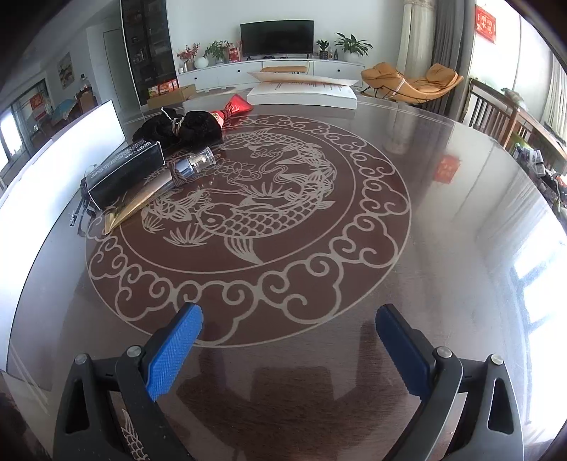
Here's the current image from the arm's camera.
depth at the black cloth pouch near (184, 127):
23 centimetres
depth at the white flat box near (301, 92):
33 centimetres
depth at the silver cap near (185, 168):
19 centimetres
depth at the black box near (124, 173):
19 centimetres
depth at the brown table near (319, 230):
16 centimetres
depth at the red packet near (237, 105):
31 centimetres
